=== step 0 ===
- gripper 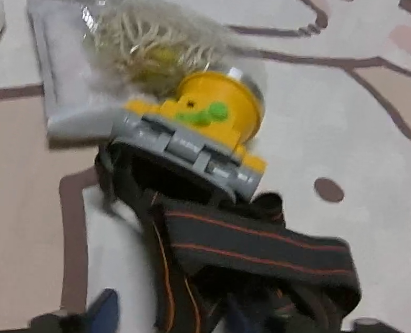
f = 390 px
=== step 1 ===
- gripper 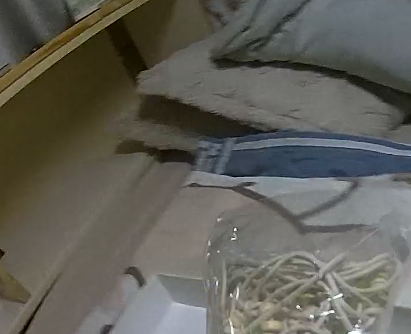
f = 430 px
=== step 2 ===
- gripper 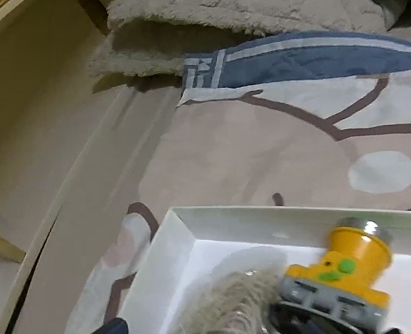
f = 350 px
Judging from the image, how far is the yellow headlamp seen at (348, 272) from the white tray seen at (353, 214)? 5.1 cm
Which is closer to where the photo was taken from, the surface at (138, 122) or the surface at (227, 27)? the surface at (227, 27)
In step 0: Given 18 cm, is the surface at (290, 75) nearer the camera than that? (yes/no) no
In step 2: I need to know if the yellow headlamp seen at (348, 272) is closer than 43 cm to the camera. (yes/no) yes
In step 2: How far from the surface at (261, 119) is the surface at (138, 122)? 24.2 cm
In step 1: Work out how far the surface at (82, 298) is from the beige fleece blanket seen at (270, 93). 40.8 cm
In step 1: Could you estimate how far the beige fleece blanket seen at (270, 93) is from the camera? 63.1 cm
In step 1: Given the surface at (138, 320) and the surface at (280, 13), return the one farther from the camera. the surface at (280, 13)
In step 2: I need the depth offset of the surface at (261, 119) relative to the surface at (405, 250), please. 16.9 cm
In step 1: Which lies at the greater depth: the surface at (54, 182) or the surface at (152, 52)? the surface at (152, 52)
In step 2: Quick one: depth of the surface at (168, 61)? 55.6 cm
